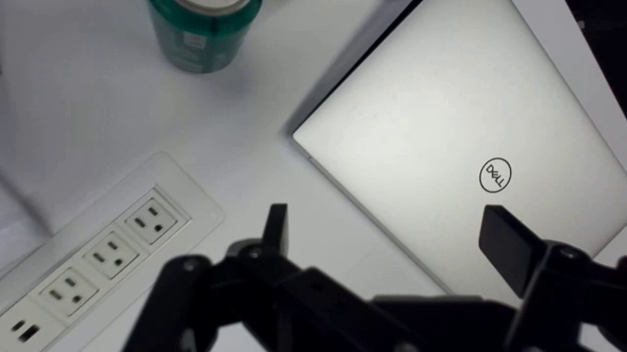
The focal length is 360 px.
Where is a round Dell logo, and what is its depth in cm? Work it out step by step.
Location: (494, 175)
Edge pixels: (495, 157), (495, 192)
Span in the image = 192 - 157 = 35 px
True span ~ 3.7 cm
Distance from the camera = focal length * true span / span in the image = 360 * 3.7 / 35 = 38.1 cm
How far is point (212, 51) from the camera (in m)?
0.225
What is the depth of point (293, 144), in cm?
31.7
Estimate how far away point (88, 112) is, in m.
0.265
